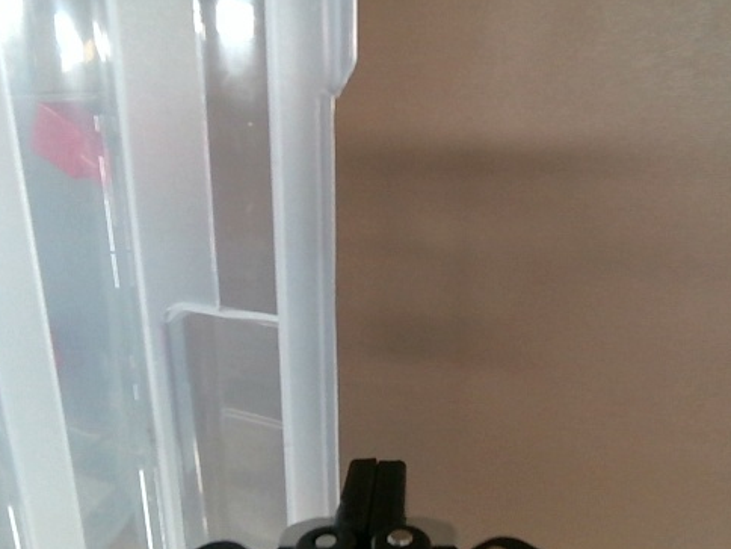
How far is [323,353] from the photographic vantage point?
19.3cm

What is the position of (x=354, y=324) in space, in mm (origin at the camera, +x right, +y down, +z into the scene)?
(-6, 29, 342)

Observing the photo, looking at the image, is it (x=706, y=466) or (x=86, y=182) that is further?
(x=706, y=466)

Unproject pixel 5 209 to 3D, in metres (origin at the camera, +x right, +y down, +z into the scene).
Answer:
(-0.127, -0.023, 0.218)

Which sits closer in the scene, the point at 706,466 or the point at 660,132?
the point at 660,132

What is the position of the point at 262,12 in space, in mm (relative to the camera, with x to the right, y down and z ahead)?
(-41, -104, 236)

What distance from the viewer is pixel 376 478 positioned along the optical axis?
14.7 centimetres

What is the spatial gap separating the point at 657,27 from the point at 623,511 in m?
0.246

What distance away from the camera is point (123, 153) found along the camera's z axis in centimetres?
24.3

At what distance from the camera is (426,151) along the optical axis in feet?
0.977

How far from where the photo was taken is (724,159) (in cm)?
24.4

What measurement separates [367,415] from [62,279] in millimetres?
187

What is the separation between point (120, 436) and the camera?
0.263 m

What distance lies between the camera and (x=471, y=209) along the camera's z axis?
296mm

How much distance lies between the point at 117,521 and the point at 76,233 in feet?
0.422

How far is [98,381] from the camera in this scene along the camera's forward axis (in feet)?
0.829

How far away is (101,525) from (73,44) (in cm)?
19.9

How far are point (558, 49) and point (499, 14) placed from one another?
32 millimetres

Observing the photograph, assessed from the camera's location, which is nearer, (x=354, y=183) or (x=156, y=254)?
(x=156, y=254)

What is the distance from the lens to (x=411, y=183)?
30.5cm

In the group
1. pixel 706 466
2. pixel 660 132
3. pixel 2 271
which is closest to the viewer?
pixel 2 271

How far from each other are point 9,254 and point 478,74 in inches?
8.28

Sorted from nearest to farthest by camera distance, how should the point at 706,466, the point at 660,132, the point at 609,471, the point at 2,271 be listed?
the point at 2,271 → the point at 660,132 → the point at 706,466 → the point at 609,471
